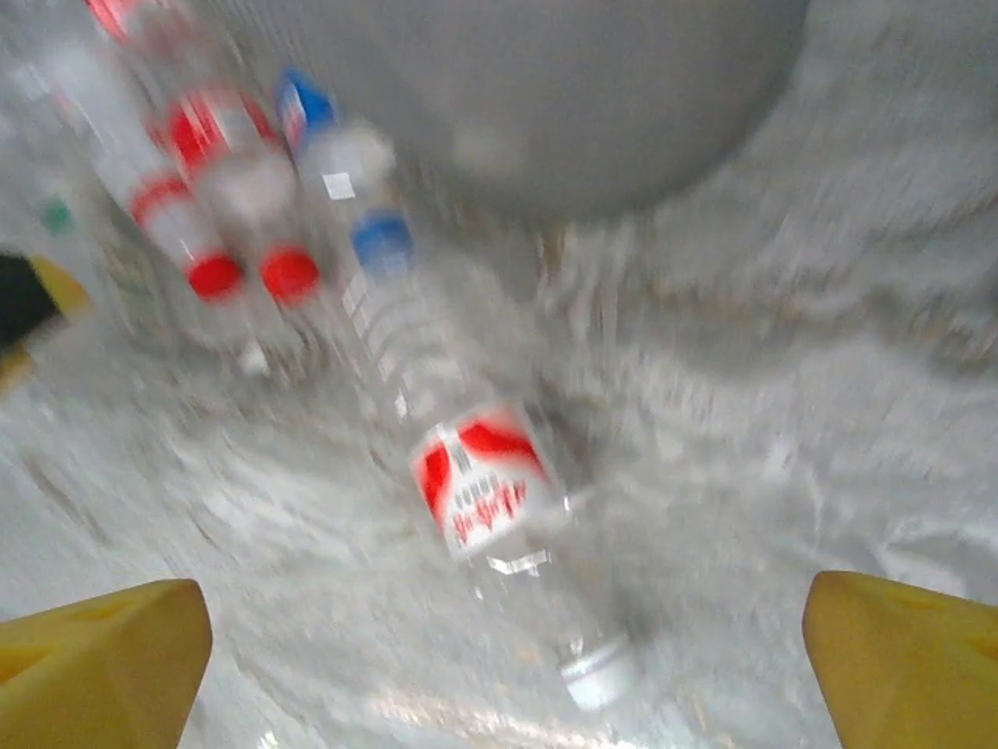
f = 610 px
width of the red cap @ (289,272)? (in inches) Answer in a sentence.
The red cap @ (289,272) has a width of 1.1in.
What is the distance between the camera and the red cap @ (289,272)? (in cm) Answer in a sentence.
The z-distance from the camera to the red cap @ (289,272) is 32.7cm.
